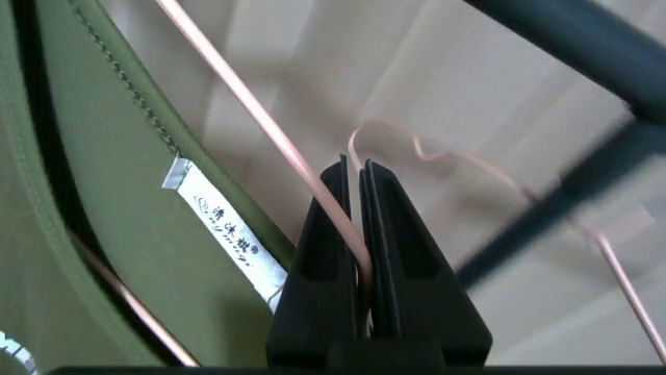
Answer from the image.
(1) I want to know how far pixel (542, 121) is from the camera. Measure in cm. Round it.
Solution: about 43cm
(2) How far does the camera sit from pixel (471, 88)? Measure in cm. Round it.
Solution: about 41cm
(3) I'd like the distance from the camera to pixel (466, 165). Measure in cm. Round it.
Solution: about 48cm
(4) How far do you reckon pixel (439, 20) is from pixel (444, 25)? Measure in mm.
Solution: about 8mm
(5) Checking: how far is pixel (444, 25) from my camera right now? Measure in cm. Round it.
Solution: about 37cm
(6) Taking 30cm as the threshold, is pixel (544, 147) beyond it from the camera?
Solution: yes
